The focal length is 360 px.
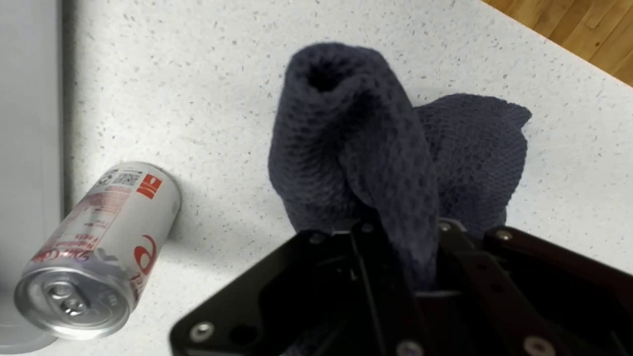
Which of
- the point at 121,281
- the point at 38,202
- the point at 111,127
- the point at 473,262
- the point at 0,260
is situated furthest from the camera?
the point at 0,260

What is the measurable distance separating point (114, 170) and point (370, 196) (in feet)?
0.63

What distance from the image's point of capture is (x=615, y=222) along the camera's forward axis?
32.6cm

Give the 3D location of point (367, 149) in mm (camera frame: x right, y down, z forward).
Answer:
(17, -9, 127)

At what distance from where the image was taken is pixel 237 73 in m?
0.23

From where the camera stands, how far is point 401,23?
0.748 ft

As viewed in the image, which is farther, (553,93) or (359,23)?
(553,93)

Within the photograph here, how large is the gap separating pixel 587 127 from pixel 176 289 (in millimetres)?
366

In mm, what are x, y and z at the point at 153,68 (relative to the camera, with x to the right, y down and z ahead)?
(-106, -67, 229)

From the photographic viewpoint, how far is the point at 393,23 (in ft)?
0.75

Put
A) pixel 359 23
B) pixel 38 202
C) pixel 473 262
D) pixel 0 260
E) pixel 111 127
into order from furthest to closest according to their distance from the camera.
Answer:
pixel 0 260
pixel 38 202
pixel 111 127
pixel 359 23
pixel 473 262

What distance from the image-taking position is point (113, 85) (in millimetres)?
232

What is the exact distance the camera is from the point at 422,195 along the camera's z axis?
115 millimetres

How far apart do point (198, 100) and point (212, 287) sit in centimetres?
17.6

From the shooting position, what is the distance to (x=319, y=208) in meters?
0.14

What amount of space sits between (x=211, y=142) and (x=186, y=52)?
0.205ft

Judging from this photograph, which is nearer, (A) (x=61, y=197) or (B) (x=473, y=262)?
(B) (x=473, y=262)

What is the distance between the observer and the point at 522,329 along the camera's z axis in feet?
0.24

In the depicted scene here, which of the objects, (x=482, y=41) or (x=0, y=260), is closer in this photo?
(x=482, y=41)

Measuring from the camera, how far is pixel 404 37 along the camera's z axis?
0.23 m

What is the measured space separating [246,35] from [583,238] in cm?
34.2

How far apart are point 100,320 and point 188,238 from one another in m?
0.11

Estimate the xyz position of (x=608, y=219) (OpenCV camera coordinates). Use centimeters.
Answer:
(25.8, 4.1, 32.3)
